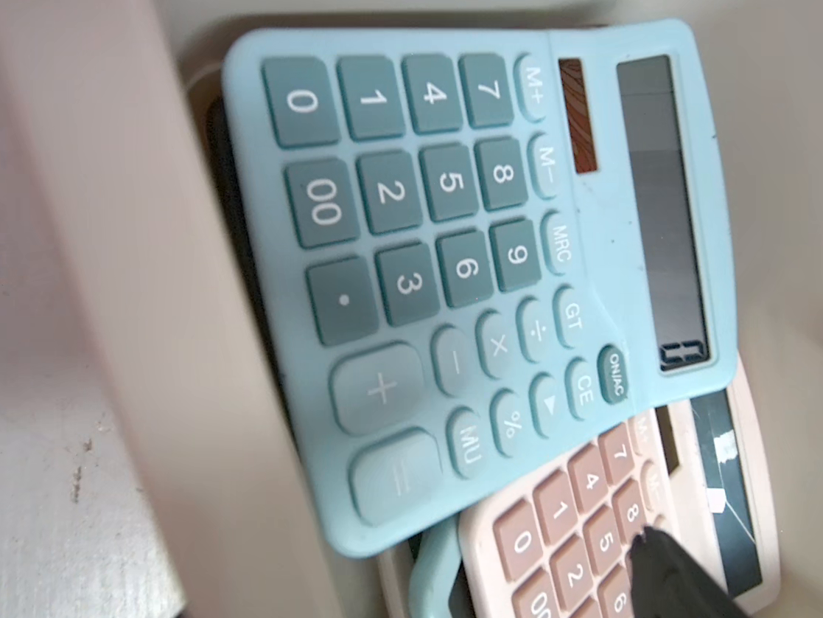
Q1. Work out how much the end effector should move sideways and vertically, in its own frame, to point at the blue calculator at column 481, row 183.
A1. Right: 0.007 meters; up: 0.050 meters.

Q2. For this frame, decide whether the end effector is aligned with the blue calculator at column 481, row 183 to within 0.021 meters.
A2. No.

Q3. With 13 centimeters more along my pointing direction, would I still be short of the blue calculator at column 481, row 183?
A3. No.

